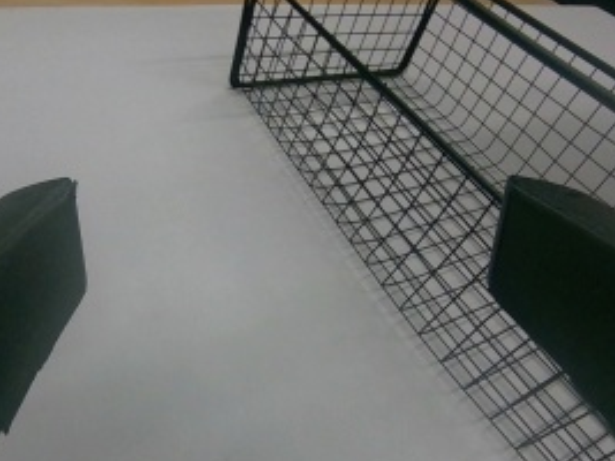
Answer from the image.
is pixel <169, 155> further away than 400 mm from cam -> No.
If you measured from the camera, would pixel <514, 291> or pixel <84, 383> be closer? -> That's pixel <514, 291>.
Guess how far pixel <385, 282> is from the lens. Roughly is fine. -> The depth is 239 mm.
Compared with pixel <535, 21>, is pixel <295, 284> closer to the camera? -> Yes.
